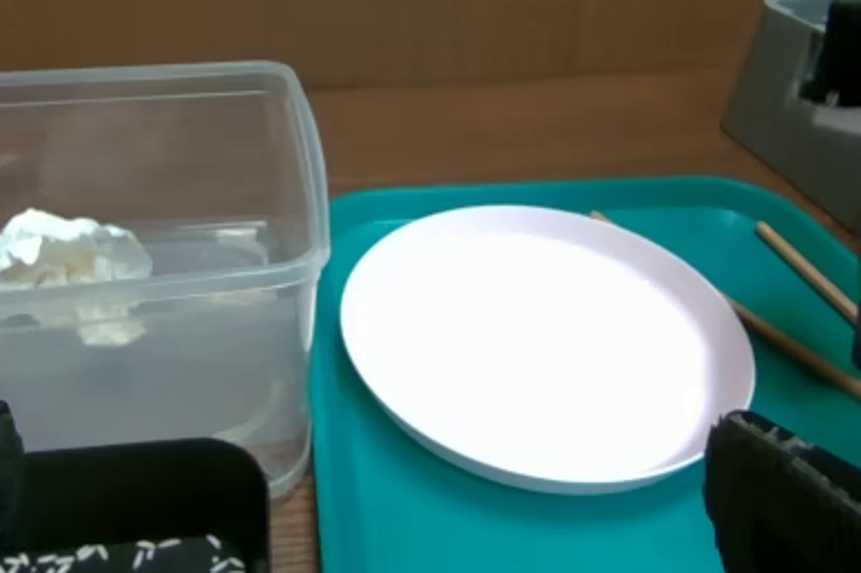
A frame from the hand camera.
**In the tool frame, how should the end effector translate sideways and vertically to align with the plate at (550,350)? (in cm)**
Aligning the claw with the plate at (550,350) in the tool frame takes 8.6 centimeters right and 14.7 centimeters down.

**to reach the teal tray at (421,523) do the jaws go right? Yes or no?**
Yes

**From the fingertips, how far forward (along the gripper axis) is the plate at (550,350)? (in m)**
Projected onto the approach axis, the distance from the fingertips to the plate at (550,350) comes to 0.199 meters.

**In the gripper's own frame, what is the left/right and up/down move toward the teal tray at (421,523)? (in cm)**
Aligning the claw with the teal tray at (421,523) in the end effector's frame takes 2.1 centimeters right and 15.8 centimeters down.

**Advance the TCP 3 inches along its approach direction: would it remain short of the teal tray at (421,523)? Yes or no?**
Yes

